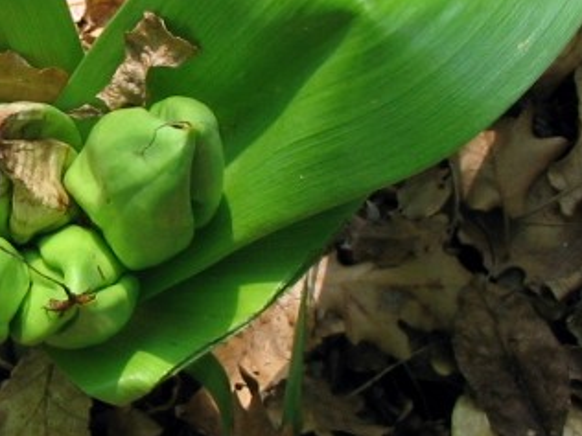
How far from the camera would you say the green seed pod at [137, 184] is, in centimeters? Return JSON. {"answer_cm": 41.5}
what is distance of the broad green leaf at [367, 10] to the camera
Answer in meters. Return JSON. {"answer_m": 0.425}
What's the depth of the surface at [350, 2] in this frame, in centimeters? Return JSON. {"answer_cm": 42.6}
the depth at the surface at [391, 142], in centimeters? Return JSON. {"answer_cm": 41.6}
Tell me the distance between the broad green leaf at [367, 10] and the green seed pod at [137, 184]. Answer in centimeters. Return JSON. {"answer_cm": 8.2}
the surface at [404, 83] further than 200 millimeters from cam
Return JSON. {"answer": true}
